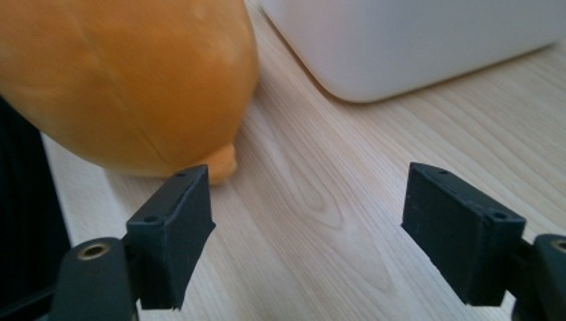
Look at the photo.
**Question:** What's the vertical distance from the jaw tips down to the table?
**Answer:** Roughly 5.0cm

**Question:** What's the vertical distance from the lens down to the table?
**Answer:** Roughly 14.7cm

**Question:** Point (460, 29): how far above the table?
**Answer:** Roughly 4.6cm

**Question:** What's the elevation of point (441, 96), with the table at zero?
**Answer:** Roughly 0.0cm

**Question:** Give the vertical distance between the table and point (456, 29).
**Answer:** Roughly 4.7cm

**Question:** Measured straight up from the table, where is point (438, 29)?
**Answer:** Roughly 5.0cm

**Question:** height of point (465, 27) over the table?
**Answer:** Roughly 4.7cm

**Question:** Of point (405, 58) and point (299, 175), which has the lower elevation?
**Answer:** Point (299, 175)

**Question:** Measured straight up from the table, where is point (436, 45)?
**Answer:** Roughly 4.0cm

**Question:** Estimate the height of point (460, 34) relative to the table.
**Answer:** Roughly 4.2cm

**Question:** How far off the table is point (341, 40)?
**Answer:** Roughly 4.5cm

